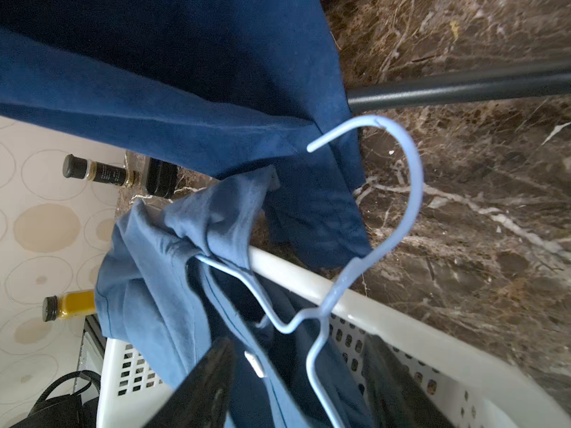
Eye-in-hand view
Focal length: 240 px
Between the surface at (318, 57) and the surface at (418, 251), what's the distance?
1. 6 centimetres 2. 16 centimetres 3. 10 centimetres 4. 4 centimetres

2. 16 centimetres

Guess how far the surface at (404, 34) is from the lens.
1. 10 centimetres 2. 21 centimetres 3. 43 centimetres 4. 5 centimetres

2. 21 centimetres

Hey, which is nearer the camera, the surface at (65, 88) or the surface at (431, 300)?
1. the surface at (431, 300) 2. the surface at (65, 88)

2. the surface at (65, 88)

